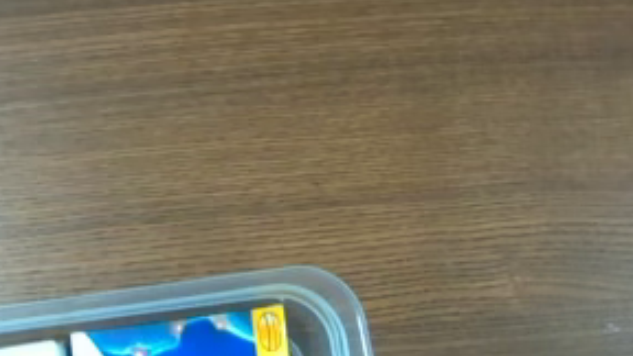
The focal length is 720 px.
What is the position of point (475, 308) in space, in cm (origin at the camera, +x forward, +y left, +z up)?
(30.9, -6.9, -5.6)

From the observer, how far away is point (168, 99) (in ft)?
1.057

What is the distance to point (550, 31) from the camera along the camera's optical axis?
1.092 feet

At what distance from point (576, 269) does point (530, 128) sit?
0.066 metres

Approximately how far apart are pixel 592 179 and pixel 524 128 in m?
0.038

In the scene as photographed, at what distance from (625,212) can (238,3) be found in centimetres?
20.0

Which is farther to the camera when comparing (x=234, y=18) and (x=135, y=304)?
(x=234, y=18)

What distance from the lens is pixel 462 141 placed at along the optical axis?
0.322 metres

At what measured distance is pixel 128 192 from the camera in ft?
1.029

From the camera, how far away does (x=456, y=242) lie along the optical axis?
12.37 inches

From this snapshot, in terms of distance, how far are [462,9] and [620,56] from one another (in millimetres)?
77

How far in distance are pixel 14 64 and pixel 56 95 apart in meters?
0.025

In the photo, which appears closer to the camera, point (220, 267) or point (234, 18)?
point (220, 267)

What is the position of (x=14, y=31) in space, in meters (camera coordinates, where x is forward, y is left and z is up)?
(0.326, 0.139, 0.068)

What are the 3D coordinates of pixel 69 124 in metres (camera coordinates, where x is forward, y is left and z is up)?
(0.318, 0.111, 0.024)

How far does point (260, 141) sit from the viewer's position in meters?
0.320

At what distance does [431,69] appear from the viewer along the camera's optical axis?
12.92 inches

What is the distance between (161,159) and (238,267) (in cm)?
5.9

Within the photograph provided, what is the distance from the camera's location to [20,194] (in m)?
0.312

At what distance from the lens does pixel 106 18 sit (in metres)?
0.328
